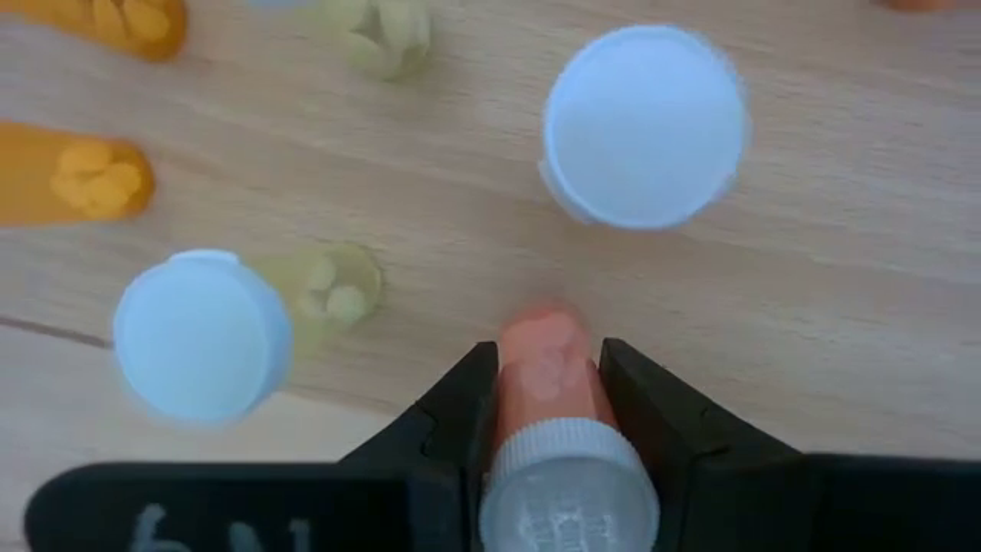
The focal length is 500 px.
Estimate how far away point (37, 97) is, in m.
0.15
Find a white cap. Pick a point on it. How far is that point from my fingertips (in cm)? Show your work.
Where the fingertips would meet: at (543, 363), depth ≈ 10.9 cm
White cap: at (570, 500), depth ≈ 6.8 cm
Ahead = object depth - fingertip depth = 6.8 - 10.9 = -4.1 cm
Right of the fingertips ≈ 0.0 cm
Down from the fingertips ≈ 1.2 cm
Total distance = √(ahead² + right² + down²) = √((-4.1)² + 0.0² + 1.2²) = 4.3 cm
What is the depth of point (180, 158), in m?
0.14
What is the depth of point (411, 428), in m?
0.07
